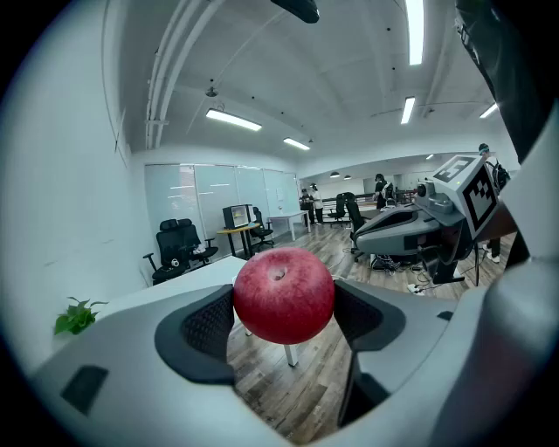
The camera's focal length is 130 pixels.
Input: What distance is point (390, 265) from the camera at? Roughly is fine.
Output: 5 ft.
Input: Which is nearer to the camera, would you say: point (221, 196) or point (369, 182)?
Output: Point (221, 196) is closer to the camera.
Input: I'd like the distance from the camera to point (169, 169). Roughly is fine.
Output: The camera is 7 ft from point (169, 169).
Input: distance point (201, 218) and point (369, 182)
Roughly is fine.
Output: Just about 23 ft.
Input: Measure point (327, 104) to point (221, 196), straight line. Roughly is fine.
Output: Roughly 12 ft.
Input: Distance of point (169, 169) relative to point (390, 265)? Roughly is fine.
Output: Around 13 ft, point to point.
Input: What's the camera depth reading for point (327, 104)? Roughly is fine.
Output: The camera is 9 ft from point (327, 104).
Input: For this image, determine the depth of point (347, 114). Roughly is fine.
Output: Roughly 10 ft.
